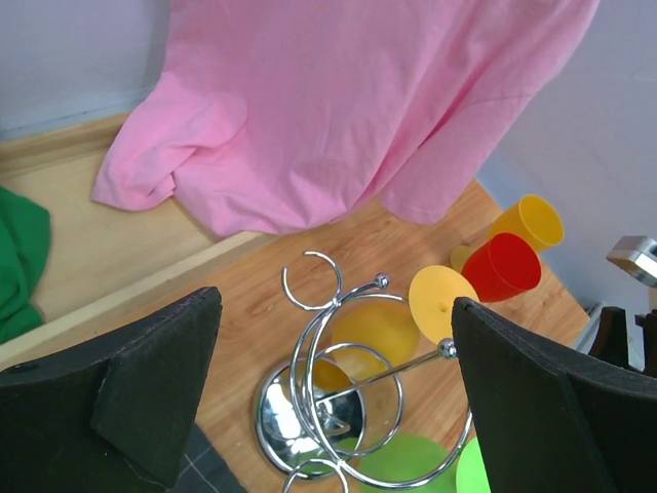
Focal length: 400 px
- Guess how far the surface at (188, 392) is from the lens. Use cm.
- 12.1 cm
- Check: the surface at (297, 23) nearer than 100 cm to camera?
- yes
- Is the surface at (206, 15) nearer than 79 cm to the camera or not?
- yes
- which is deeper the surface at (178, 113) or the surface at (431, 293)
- the surface at (178, 113)
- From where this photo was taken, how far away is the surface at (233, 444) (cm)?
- 45.5 cm
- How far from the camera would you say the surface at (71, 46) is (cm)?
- 48.6 cm
